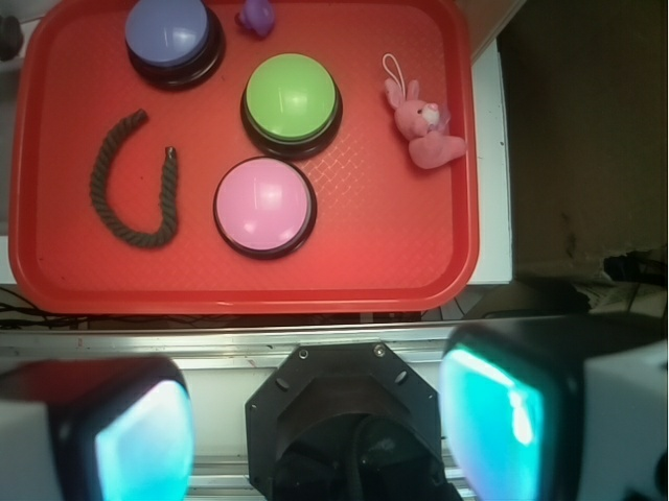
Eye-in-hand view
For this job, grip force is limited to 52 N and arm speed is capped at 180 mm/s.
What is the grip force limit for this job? The grip force limit is 52 N.
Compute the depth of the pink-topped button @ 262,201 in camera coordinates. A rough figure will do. 27cm
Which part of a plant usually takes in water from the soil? The roots
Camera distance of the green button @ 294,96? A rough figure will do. 27cm
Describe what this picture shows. A robot's view looks down on a red tray with three round buttons, a piece of dark rope, a pink plush toy and a small purple item.
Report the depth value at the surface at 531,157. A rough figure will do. 29cm
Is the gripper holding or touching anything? No, the gripper doesn't appear to be holding or touching anything.
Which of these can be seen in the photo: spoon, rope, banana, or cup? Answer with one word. Rope
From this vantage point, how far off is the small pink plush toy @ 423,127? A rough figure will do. 28cm
